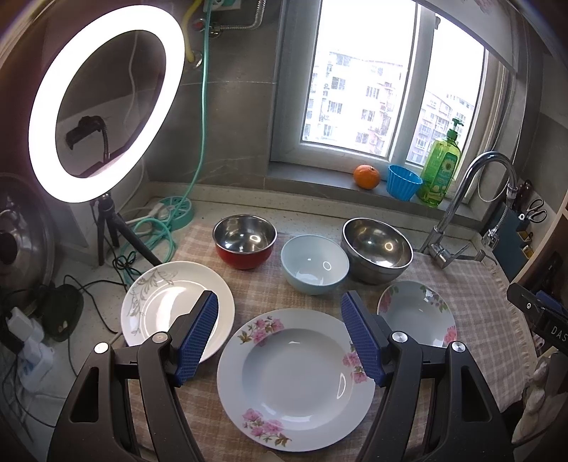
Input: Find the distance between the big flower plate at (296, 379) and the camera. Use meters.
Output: 0.237 m
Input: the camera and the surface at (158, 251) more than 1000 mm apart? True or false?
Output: false
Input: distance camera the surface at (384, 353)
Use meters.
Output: 0.067 m
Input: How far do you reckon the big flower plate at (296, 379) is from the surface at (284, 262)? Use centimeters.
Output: 17.5 cm
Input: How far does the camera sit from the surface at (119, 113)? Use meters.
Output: 0.341 m
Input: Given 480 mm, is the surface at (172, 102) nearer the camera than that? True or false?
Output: true
